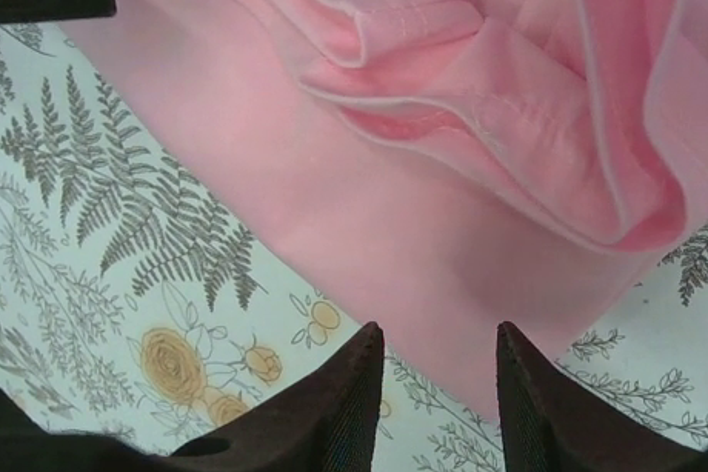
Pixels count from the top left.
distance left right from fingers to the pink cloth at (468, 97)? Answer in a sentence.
The left-right offset of the pink cloth with respect to the end effector is 0.7 cm right.
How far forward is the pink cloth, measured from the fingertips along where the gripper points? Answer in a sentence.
In the pointing direction, the distance still to close between the jaws and the pink cloth is 3.4 cm.
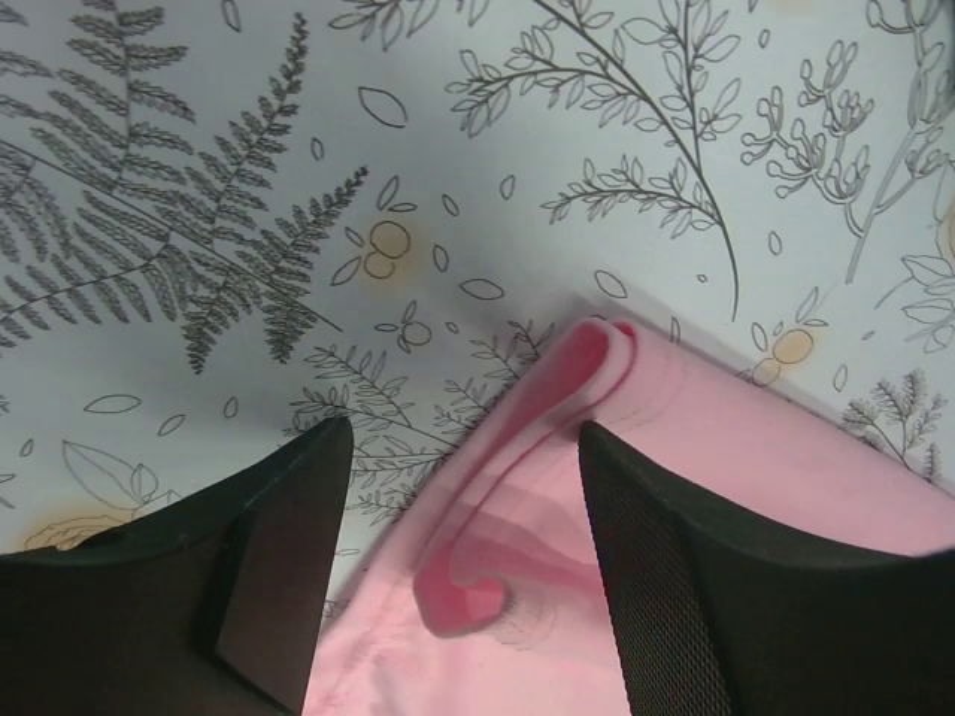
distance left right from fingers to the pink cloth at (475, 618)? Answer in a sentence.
The left-right offset of the pink cloth with respect to the end effector is 0.4 cm right.
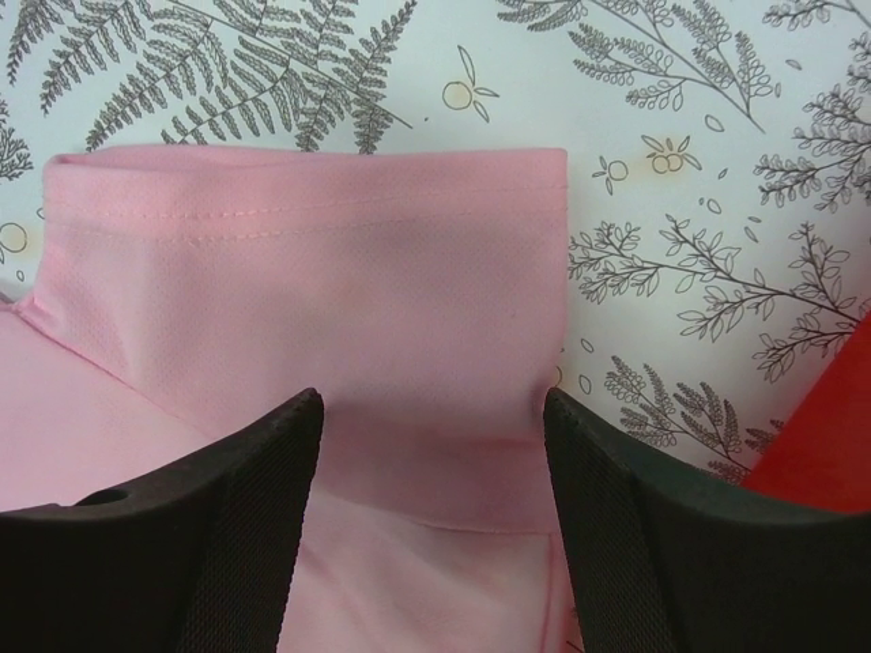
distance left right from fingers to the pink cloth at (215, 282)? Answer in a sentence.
The left-right offset of the pink cloth with respect to the end effector is 6.3 cm left.
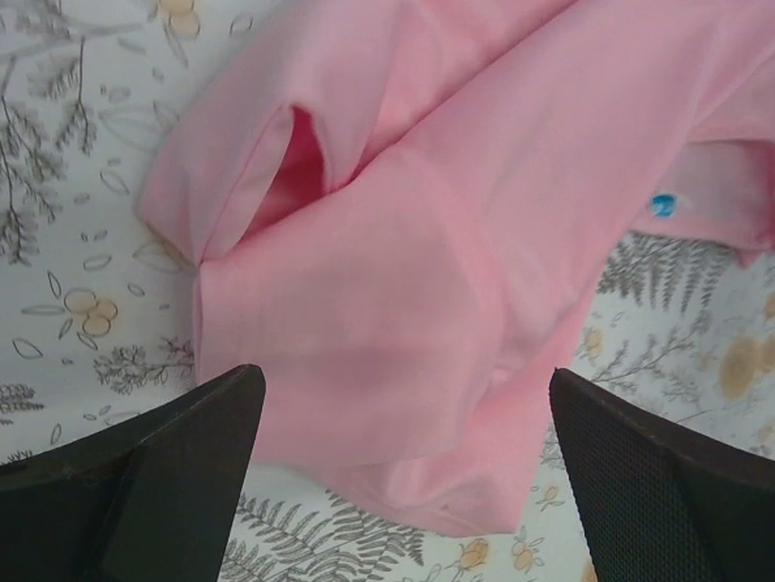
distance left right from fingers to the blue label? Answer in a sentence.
The left-right offset of the blue label with respect to the end effector is 14.8 cm right.
